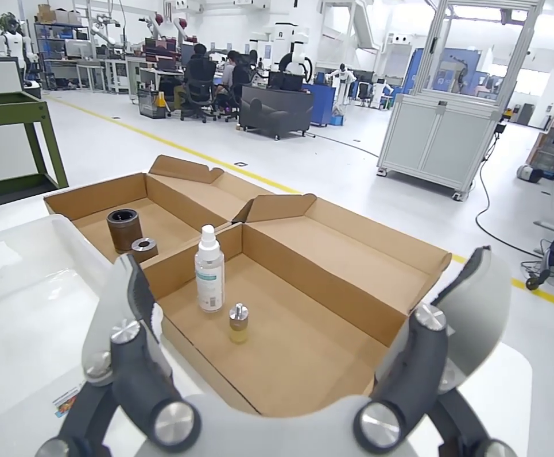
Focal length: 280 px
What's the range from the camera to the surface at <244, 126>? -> 12.4 ft
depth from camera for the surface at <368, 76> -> 18.8 ft
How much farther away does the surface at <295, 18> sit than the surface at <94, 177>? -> 11.9 ft
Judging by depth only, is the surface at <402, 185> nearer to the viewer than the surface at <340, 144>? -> yes
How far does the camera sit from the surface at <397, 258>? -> 1.8 ft
